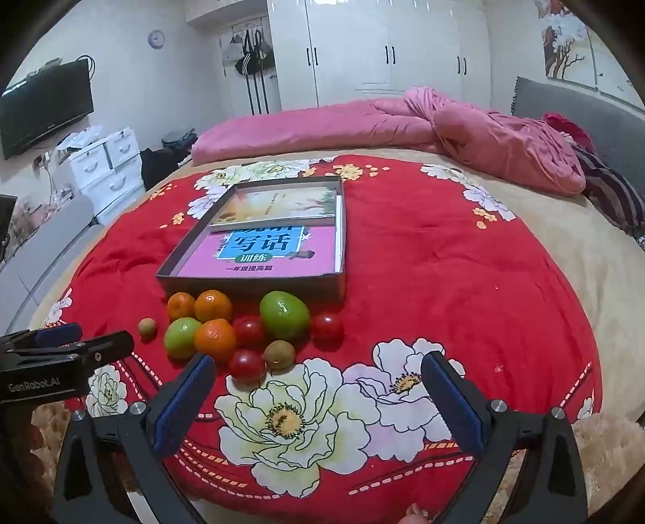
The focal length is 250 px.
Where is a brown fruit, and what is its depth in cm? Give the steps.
Pixel: (278, 353)
Opposite edges: (263, 355), (294, 355)
Apparent size = 294 − 263 = 31 px
Real size ≈ 2.7 cm
Distance = focal length × real size ÷ apparent size = 250 × 2.7 ÷ 31 = 21.8 cm
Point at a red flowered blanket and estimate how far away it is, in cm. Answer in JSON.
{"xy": [446, 271], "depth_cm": 26.6}
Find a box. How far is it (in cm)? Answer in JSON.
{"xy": [269, 235], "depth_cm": 35.2}
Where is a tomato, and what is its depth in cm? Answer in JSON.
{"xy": [247, 366], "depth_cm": 19.1}
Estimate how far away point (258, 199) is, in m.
0.444
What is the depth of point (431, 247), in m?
0.308
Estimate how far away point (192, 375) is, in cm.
8.6
